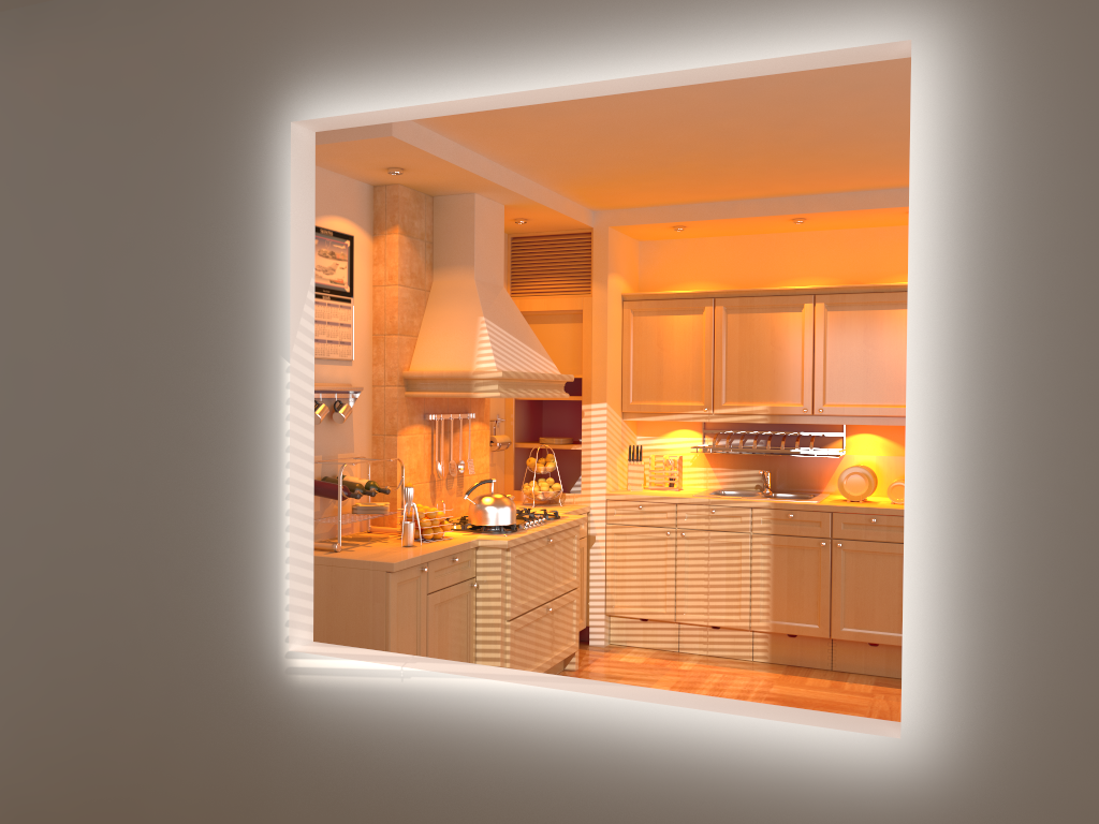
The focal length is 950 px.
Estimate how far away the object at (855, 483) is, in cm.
551.5
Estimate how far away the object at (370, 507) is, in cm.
449.2
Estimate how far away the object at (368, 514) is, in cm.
449.2
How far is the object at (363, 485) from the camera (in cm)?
443.8
